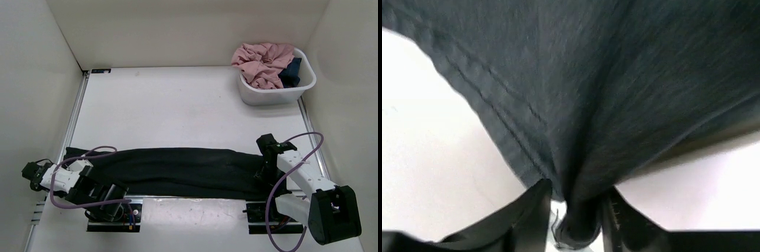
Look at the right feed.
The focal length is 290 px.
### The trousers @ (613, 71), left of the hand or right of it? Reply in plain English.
Looks like right.

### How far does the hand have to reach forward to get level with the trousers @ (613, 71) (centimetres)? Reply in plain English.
Something like 2.5 cm.

